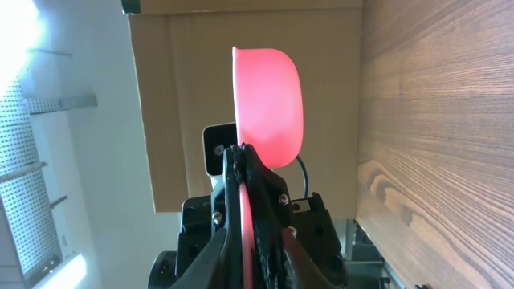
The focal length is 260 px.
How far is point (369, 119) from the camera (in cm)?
75.5
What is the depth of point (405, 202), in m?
0.559
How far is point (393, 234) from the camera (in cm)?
61.4
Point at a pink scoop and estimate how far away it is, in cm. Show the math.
Location: (268, 107)
Edge pixels: (234, 109), (302, 104)
Apparent size = √((302 − 234)² + (109 − 104)²) = 68 px
Real size ≈ 3.5 cm
Depth = focal length × real size ÷ apparent size = 260 × 3.5 ÷ 68 = 13.4 cm
